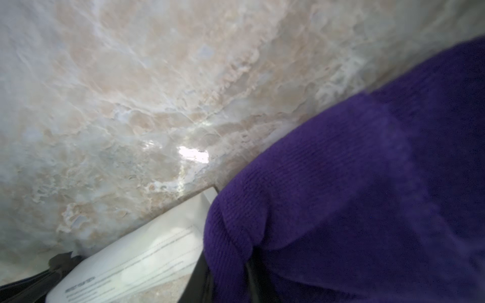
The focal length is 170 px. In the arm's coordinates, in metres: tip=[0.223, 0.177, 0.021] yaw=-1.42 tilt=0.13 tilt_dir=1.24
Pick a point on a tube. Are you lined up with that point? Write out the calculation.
Tube: pixel (136, 262)
Going straight down, the gripper lands at: (238, 227)
Error right in the image ≈ -0.064 m
Error up in the image ≈ -0.020 m
Image right, in the arm's axes = (cos(yaw), sin(yaw)) = (cos(-1.42), sin(-1.42)) = (0.150, -0.989)
Image up, in the arm's axes = (-sin(yaw), cos(yaw)) = (0.989, 0.150)
Move = error right × image right + error up × image up = -0.064 × (0.150, -0.989) + (-0.020) × (0.989, 0.150) = (-0.029, 0.060) m
Target = tip + move = (0.223, 0.177) + (-0.029, 0.060) = (0.194, 0.237) m
Distance to move = √((-0.029)² + 0.060²) = 0.067 m
Lined up (within 0.02 m)? 0.067 ≥ 0.02, so no
